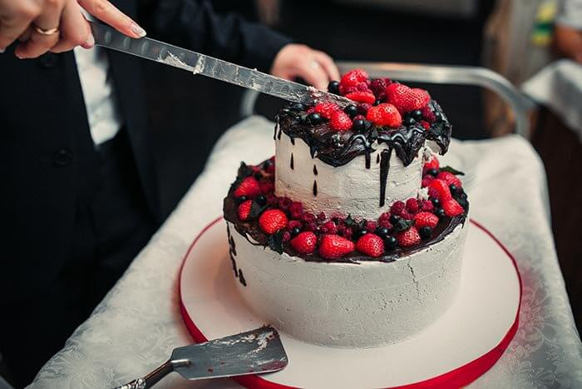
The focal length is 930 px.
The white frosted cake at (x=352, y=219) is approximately 27.6 centimetres in width.
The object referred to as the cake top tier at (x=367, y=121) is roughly 16.9 centimetres long.
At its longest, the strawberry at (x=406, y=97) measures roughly 4.5 centimetres.
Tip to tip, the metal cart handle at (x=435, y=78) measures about 41.5 centimetres.
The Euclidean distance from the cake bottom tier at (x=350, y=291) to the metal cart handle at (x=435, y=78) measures 53.3 centimetres.
